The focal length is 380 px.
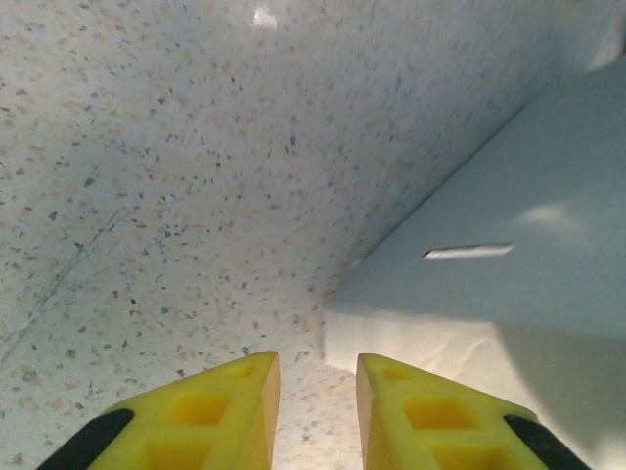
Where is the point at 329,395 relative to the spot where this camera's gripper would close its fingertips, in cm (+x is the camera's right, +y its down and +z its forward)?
(0.6, 4.1, 8.4)

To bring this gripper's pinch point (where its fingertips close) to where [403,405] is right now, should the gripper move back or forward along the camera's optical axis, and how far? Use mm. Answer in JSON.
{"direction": "back", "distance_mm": 26}

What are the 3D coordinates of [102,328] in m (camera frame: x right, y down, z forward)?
(-0.082, 0.037, 0.148)

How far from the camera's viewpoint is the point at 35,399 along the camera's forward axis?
0.14 meters

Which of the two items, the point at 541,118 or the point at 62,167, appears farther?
the point at 541,118

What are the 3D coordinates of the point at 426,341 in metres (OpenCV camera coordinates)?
(0.036, 0.033, 0.119)

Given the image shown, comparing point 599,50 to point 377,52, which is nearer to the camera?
point 377,52

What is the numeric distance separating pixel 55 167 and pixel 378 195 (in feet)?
0.49

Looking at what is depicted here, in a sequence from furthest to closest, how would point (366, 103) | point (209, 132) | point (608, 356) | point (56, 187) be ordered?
1. point (366, 103)
2. point (209, 132)
3. point (56, 187)
4. point (608, 356)

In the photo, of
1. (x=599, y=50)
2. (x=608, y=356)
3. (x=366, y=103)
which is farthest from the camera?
(x=599, y=50)

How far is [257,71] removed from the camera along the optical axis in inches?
7.69

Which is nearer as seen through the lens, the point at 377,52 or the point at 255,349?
the point at 255,349

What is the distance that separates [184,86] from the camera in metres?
0.18

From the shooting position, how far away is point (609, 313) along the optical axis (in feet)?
0.27

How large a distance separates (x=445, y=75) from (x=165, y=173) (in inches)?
7.39

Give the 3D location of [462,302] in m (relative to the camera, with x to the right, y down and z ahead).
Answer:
(0.045, 0.020, 0.114)

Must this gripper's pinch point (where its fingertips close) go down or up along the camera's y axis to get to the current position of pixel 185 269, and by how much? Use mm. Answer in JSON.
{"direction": "up", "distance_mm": 19}

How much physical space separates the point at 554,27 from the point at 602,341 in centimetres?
32.4

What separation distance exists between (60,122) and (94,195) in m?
0.03

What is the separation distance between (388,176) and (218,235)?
101 millimetres

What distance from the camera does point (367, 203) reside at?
0.20 metres

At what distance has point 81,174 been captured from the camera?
0.15 meters

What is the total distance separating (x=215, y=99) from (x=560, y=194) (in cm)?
15.2

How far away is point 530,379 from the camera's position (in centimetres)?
9.5

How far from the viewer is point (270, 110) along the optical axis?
0.19 m

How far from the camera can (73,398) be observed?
0.14m

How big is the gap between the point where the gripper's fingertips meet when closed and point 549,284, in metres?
0.06
